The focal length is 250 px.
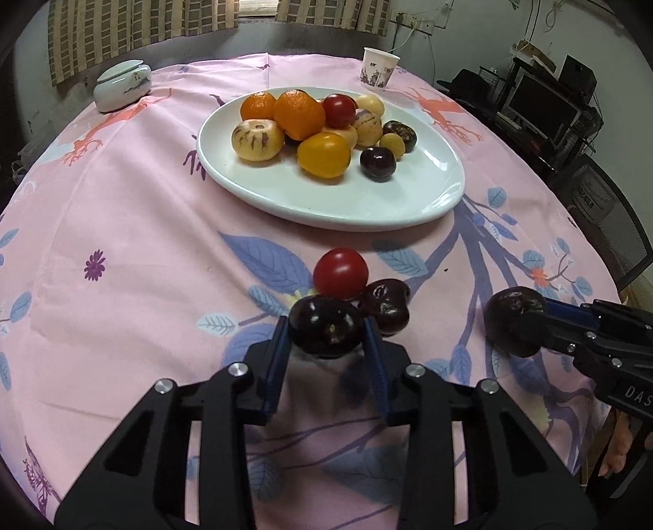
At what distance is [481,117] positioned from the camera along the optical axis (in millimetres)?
852

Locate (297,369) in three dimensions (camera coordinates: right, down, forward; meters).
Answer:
(-0.015, 0.054, 0.123)

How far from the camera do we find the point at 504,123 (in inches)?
30.50

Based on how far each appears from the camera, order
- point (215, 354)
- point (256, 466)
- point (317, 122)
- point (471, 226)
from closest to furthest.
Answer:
1. point (256, 466)
2. point (215, 354)
3. point (317, 122)
4. point (471, 226)

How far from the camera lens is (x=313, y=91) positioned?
276mm

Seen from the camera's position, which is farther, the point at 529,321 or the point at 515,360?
the point at 515,360

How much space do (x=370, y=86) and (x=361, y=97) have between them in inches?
7.89

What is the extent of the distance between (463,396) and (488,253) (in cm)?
17.2

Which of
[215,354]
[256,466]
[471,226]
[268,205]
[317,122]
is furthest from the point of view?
[471,226]

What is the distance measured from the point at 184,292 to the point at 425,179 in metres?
0.232

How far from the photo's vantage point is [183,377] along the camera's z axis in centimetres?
10.8

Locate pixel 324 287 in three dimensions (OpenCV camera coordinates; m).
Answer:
(-0.001, 0.012, 0.136)

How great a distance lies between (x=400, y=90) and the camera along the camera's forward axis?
1.359ft

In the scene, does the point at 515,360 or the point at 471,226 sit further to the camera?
the point at 471,226

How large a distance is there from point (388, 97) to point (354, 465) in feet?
1.631

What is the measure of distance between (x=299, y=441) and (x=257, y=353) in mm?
53

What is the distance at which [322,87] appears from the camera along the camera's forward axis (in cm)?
37.2

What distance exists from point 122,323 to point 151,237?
0.068 meters

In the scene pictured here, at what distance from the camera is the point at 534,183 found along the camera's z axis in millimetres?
291

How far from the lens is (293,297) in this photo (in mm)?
147

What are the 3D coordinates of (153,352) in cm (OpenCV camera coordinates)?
(-9.7, 5.0, 11.1)

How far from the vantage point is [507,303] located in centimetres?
12.2

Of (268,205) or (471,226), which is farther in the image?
(471,226)
